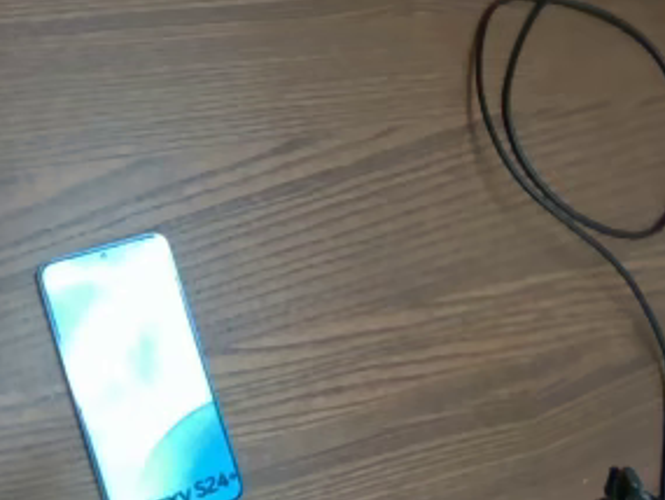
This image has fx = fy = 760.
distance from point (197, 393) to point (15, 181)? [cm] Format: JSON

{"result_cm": 15.7}

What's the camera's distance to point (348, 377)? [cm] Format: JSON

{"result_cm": 47.4}

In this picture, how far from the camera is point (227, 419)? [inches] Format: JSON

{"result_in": 17.1}

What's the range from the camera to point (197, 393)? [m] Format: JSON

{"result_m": 0.422}

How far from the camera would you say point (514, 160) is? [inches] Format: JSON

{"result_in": 22.2}

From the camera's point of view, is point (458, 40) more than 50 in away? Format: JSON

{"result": false}

